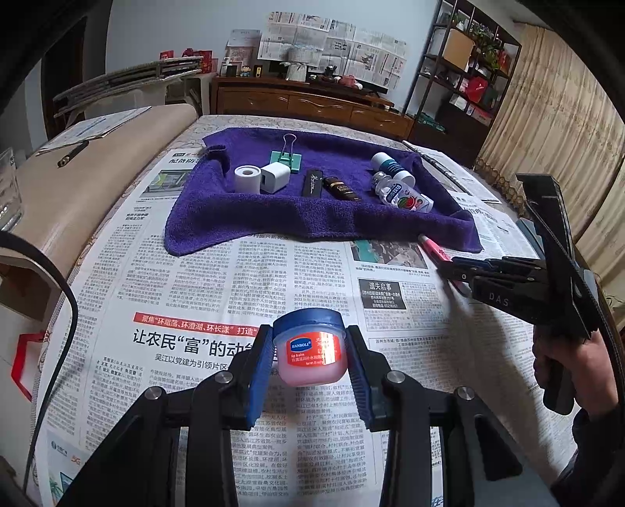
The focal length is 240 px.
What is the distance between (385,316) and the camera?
18.8cm

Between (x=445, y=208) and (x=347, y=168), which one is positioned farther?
(x=347, y=168)

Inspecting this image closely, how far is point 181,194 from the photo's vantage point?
202 mm

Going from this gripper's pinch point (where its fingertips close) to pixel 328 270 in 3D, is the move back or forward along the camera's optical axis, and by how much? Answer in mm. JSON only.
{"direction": "forward", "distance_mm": 77}

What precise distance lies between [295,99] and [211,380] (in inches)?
84.68

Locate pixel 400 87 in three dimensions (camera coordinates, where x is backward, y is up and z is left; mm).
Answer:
(-1800, 1894, -947)

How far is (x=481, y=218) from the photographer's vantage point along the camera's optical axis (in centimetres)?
36.1

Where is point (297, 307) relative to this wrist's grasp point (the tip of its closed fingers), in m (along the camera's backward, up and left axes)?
(-0.050, 0.008, 0.008)

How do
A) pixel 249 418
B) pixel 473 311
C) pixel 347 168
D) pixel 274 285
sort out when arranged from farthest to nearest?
pixel 347 168 → pixel 473 311 → pixel 274 285 → pixel 249 418

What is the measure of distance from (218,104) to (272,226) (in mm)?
2066

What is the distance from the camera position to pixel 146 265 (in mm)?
174

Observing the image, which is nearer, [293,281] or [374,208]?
[293,281]

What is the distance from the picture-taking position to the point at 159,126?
0.30 meters

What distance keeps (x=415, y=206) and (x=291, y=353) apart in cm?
23.2

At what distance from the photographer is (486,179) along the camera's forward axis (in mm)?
2091

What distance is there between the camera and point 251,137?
0.32 meters

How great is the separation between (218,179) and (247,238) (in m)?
0.08

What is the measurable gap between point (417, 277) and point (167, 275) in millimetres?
231

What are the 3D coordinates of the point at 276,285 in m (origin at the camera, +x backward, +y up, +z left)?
(-0.188, -0.011, 0.025)

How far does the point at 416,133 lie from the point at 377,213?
239.5cm

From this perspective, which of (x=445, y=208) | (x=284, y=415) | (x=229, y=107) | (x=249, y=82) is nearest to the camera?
(x=284, y=415)

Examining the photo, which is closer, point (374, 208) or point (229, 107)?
point (374, 208)

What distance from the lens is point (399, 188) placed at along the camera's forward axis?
0.27m

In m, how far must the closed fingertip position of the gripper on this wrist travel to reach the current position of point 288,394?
0.04

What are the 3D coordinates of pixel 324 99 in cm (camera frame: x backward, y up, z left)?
(-164.5, 145.1, -13.0)

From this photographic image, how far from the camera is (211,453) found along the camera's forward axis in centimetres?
4.2

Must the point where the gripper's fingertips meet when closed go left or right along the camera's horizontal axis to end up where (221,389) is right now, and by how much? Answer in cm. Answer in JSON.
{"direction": "left", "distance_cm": 2.8}
